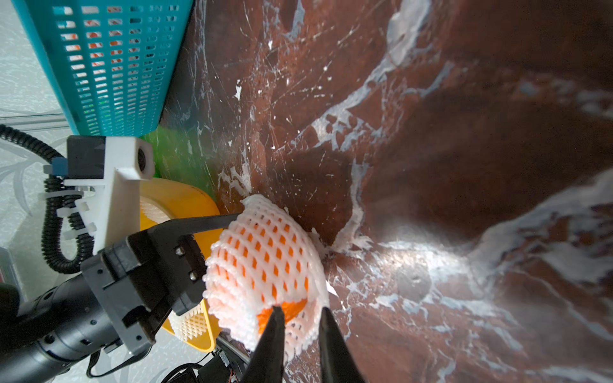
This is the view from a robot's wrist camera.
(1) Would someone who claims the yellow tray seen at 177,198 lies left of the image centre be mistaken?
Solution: no
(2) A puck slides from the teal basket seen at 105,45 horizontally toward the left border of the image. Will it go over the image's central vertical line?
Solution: no
